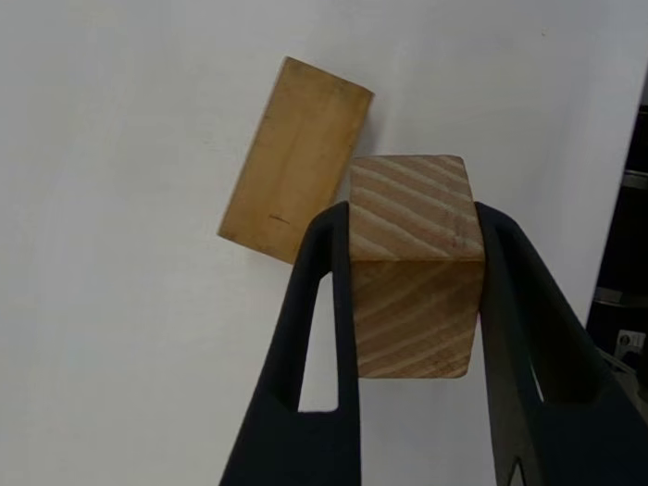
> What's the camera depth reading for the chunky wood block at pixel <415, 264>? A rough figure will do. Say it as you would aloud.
One hundred eleven millimetres
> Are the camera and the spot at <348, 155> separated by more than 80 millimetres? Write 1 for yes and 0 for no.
1
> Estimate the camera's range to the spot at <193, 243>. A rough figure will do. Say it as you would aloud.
Two hundred twenty-seven millimetres
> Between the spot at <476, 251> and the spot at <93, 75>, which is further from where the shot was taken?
The spot at <93, 75>
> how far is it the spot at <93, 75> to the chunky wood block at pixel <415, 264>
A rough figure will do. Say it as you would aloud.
One hundred sixty millimetres
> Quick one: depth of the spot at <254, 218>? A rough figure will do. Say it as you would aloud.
One hundred ninety-one millimetres
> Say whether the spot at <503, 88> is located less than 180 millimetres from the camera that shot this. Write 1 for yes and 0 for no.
0
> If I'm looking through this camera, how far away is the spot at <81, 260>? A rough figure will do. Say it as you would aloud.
Two hundred twenty-seven millimetres
